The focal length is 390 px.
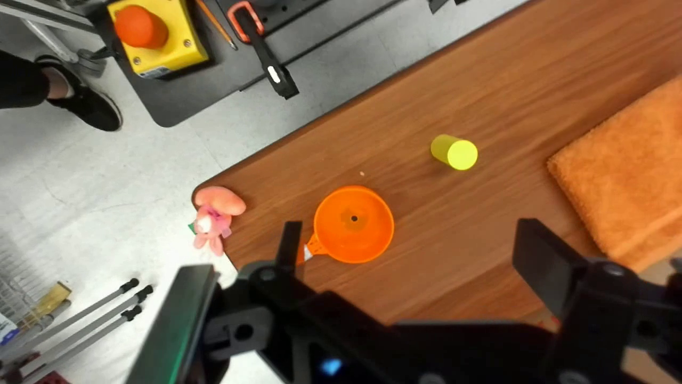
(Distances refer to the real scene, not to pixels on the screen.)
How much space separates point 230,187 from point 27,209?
3.996 feet

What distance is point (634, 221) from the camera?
0.436 meters

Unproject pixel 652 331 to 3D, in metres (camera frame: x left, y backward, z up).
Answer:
(-0.090, -0.113, -0.040)

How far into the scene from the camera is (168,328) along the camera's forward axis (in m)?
0.092

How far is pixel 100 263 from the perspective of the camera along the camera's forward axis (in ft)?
4.387

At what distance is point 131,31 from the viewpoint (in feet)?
1.220

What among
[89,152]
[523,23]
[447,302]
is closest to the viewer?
[523,23]

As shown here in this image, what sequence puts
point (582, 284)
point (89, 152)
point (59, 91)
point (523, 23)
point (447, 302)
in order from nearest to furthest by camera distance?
point (582, 284) → point (523, 23) → point (447, 302) → point (59, 91) → point (89, 152)

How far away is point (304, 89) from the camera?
1.229m

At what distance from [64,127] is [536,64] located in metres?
1.334

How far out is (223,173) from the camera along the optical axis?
45.7cm

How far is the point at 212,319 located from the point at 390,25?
49.06 inches

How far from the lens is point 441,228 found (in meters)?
0.469

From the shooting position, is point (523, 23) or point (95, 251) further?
point (95, 251)

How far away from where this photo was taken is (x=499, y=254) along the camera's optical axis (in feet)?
1.571

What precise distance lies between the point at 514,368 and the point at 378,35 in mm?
1243

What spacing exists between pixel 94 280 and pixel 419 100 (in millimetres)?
1372

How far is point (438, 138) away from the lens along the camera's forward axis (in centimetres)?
43.6

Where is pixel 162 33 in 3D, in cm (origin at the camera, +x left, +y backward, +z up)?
(18.1, -39.7, 16.3)

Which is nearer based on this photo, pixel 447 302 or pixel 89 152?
pixel 447 302

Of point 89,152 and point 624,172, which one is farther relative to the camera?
point 89,152

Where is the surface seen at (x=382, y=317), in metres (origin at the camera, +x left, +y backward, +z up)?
(-0.051, -0.495, -0.156)

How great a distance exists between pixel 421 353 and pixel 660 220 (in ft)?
1.616
